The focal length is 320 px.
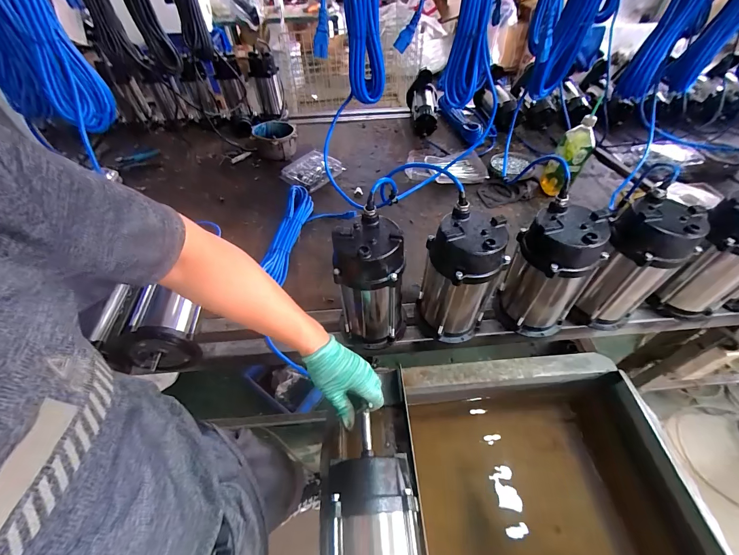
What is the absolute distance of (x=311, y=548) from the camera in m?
1.079

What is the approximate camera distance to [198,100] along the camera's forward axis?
3.601 feet

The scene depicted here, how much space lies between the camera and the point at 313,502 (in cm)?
109.8

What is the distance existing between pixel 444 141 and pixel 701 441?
4.748 feet

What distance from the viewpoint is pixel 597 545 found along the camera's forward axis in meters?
0.601

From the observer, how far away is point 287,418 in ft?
3.781

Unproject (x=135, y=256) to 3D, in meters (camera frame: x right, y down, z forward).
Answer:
(-0.228, -0.020, 0.313)

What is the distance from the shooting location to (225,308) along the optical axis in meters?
0.432

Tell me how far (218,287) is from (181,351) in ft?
0.865

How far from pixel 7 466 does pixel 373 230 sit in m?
0.448

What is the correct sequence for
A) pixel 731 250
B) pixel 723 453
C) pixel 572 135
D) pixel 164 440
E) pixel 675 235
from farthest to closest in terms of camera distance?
pixel 723 453, pixel 572 135, pixel 731 250, pixel 675 235, pixel 164 440

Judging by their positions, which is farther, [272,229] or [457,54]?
[272,229]

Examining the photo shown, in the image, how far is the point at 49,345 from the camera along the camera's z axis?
7.83 inches

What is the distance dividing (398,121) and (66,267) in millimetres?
1226

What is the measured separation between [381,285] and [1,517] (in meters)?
0.427

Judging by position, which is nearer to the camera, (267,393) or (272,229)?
(272,229)

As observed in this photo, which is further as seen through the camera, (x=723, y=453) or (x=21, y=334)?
(x=723, y=453)

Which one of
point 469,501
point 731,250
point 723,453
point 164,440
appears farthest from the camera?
point 723,453

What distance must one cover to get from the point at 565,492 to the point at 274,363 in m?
1.027

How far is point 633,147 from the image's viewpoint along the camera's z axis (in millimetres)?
1040

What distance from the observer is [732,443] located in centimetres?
117.7

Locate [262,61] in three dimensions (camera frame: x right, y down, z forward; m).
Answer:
(-0.359, -0.725, 1.078)

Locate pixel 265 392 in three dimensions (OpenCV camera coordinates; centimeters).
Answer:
(-41.4, 45.9, 128.1)
